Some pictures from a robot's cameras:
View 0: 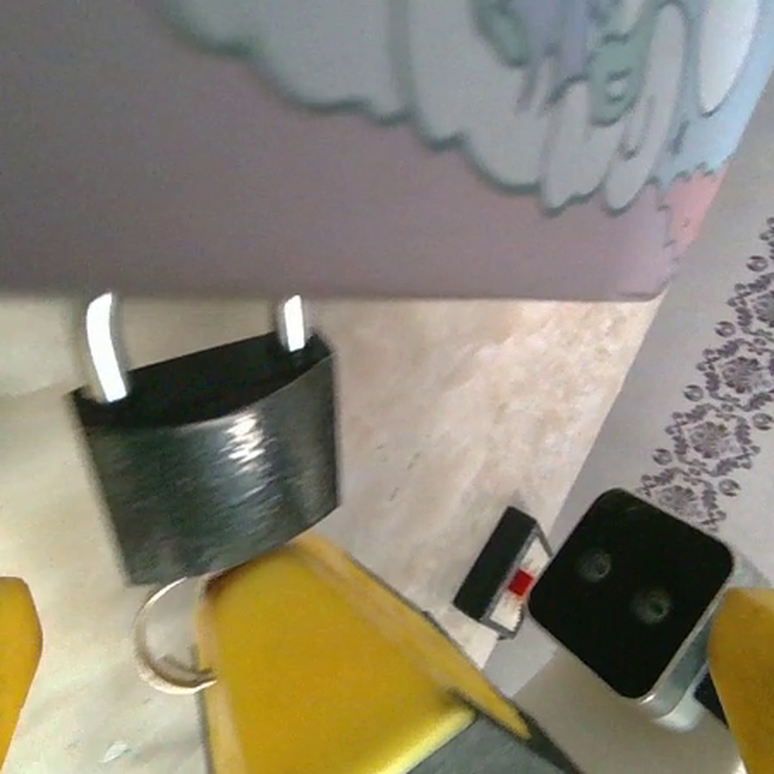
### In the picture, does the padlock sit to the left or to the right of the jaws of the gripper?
Left.

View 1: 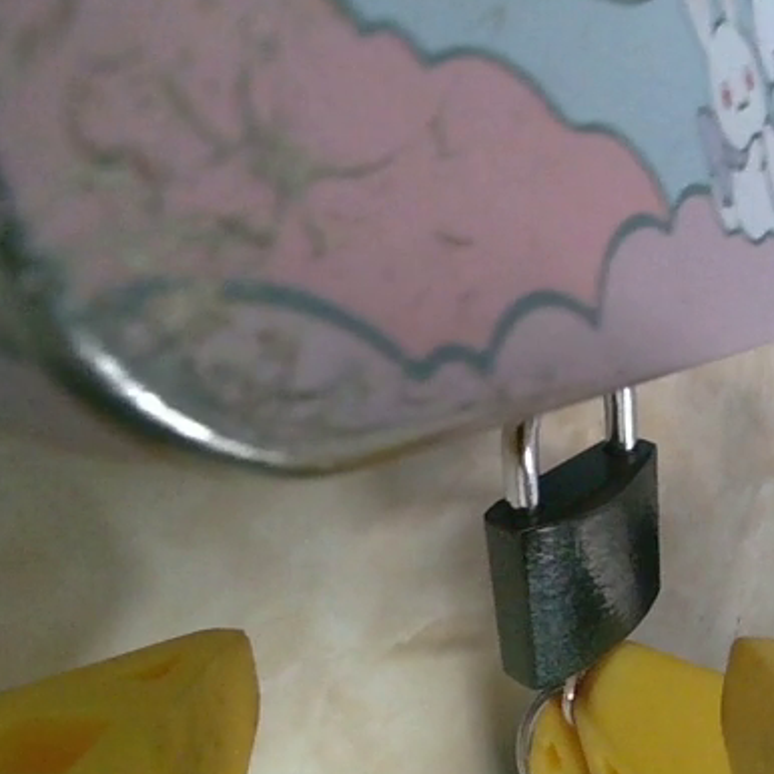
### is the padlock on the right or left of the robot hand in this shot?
Right.

